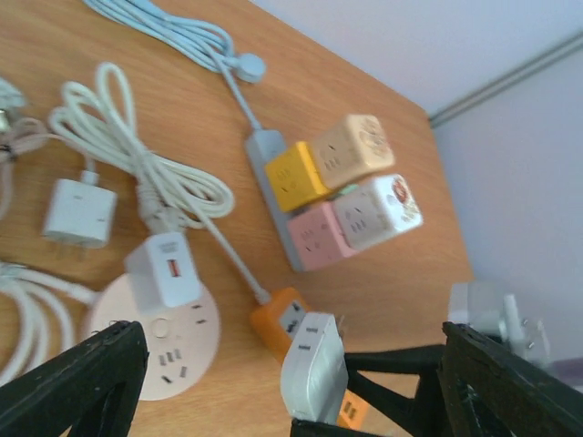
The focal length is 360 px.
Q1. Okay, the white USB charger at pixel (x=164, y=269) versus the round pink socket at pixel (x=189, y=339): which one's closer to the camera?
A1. white USB charger

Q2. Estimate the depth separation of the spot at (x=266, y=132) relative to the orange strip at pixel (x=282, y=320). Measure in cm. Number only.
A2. 8.2

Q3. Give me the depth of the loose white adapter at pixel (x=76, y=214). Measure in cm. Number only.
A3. 26.2

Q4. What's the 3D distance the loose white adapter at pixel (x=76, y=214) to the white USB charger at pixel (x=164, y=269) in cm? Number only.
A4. 8.6

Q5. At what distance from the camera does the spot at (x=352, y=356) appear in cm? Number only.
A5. 24.2

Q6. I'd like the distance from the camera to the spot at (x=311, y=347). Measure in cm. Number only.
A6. 19.6

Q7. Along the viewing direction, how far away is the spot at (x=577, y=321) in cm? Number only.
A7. 63.1

